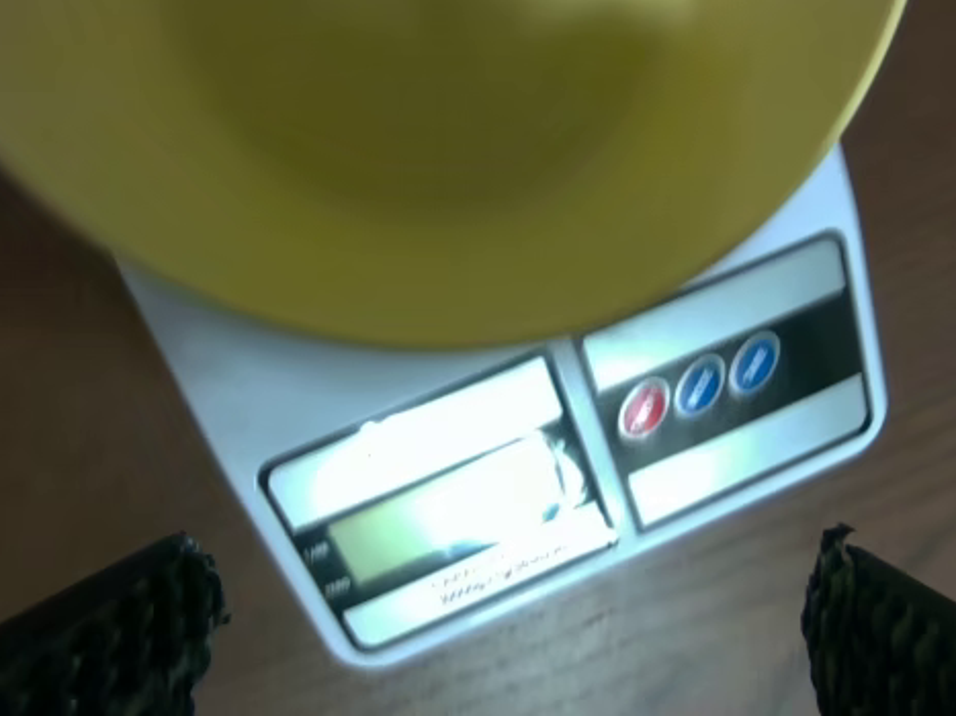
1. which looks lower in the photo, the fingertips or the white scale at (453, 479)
the fingertips
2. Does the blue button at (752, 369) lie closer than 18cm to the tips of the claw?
yes
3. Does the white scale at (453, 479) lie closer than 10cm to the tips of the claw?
yes
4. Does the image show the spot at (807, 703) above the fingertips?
no
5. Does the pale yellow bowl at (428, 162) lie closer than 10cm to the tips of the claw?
yes
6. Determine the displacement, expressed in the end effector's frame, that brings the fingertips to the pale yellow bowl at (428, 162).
1.5cm to the left, 5.0cm up and 4.8cm forward
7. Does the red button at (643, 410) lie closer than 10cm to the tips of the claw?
yes
